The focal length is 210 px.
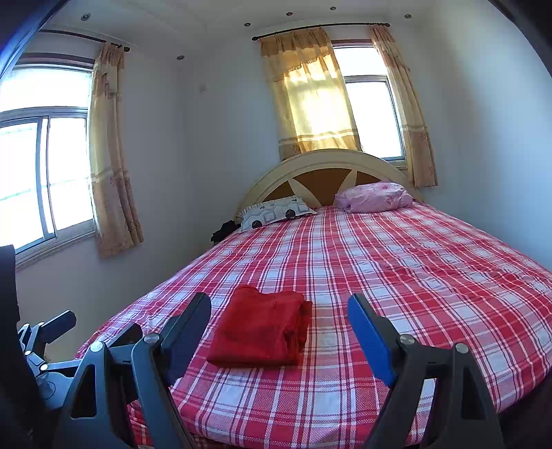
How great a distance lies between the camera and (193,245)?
2136 mm

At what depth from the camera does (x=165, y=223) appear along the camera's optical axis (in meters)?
1.777

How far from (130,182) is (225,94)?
1.386m

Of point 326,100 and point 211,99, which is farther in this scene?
point 211,99

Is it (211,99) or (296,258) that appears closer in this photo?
(296,258)

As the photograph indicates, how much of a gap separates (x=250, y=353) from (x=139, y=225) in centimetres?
151.9

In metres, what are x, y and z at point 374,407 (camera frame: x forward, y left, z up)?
(0.214, -0.143, -0.252)

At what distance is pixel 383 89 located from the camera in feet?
5.228

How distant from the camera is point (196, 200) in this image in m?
2.279

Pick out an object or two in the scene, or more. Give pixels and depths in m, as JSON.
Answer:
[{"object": "folded red garment", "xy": [262, 328], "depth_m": 0.412}]

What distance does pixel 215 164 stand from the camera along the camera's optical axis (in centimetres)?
212.9

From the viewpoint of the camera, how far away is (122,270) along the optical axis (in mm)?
1263

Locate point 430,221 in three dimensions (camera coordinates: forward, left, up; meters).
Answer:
(0.977, -0.862, 0.094)

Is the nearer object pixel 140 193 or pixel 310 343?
pixel 310 343

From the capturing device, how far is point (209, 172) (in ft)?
7.103

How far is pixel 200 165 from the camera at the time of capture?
216.5cm

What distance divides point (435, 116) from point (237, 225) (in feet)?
7.870

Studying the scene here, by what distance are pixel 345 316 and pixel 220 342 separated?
0.290 m
